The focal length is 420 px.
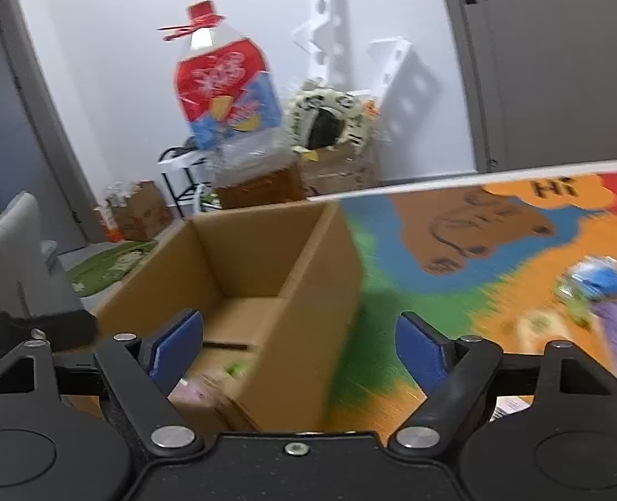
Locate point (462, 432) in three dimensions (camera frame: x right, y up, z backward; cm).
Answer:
(2.6, -3.2, -6.3)

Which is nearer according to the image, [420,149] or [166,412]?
[166,412]

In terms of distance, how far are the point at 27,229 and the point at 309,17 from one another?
1632 millimetres

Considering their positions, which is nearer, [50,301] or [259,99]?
[259,99]

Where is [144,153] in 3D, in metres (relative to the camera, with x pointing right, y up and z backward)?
(-1.038, 0.605, -2.445)

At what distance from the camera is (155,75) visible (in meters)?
2.098

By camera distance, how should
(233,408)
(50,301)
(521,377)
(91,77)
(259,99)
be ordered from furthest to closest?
(91,77), (50,301), (259,99), (233,408), (521,377)

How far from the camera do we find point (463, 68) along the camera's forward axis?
1627 mm

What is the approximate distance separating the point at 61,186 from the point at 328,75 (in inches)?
80.53

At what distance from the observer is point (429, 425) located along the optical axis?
6.3 cm

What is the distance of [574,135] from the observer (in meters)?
1.617

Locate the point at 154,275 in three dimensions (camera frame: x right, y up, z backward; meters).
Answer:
(-0.131, -0.023, -0.340)

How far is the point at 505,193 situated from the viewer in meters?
0.454

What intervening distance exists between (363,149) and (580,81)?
107.6 centimetres

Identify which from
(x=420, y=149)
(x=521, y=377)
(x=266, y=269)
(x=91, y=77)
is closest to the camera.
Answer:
(x=521, y=377)

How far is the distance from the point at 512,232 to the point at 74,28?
272.4cm

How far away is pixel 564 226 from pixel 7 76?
3.107 metres

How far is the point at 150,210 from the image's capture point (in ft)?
8.277

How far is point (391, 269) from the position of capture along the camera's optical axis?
0.403 m

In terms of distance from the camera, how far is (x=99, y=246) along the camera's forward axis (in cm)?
270.2

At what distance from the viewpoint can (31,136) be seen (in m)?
2.343

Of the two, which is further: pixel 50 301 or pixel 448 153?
pixel 448 153

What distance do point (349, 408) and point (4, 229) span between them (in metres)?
0.477
